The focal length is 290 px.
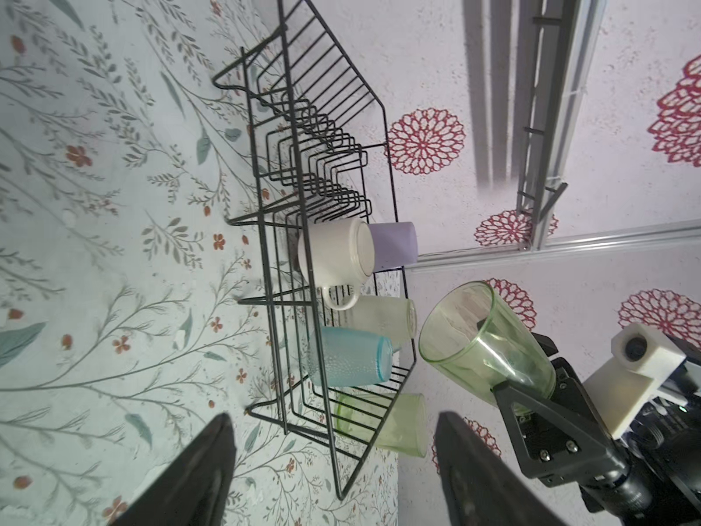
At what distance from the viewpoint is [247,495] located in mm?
304

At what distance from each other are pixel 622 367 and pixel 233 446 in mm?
305

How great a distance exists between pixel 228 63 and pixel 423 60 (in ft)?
1.063

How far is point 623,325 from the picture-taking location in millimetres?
764

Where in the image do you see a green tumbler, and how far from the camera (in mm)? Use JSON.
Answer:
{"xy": [484, 346], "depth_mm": 230}

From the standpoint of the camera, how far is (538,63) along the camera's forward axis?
389 mm

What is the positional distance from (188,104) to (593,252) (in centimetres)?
102.0

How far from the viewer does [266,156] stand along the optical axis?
0.391 metres

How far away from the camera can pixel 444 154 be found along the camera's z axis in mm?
664

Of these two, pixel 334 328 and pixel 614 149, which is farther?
pixel 614 149

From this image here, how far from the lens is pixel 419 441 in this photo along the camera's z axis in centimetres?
43.0

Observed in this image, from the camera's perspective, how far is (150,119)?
248 millimetres

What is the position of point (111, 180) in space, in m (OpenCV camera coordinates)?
(-0.181, -0.058, 0.215)

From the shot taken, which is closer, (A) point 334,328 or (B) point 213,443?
(B) point 213,443

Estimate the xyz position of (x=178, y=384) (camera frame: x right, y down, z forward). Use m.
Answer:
(-0.148, 0.097, 0.247)

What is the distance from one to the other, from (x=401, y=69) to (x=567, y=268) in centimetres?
71.5

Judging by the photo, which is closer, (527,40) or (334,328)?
(334,328)

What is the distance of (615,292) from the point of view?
31.36 inches
